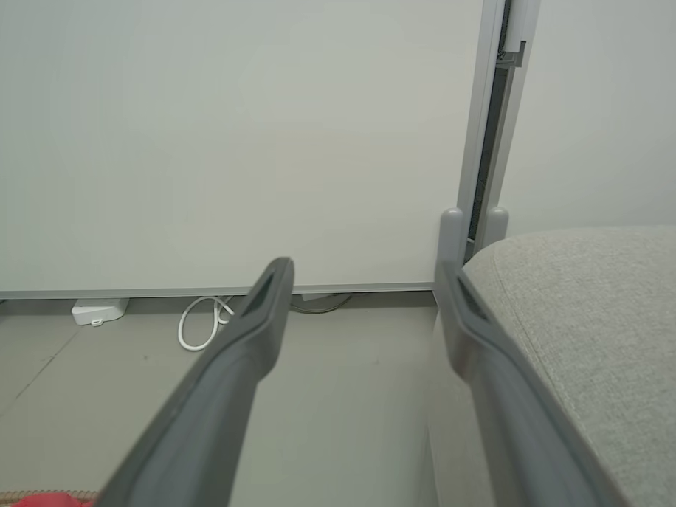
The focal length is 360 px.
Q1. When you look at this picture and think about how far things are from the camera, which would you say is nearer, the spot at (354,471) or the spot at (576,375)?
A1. the spot at (576,375)

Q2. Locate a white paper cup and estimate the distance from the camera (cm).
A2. There isn't a white paper cup in this view.

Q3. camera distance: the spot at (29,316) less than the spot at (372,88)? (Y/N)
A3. N

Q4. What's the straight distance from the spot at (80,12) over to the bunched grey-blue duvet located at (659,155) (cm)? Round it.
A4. I can't tell, because I don't see any bunched grey-blue duvet.

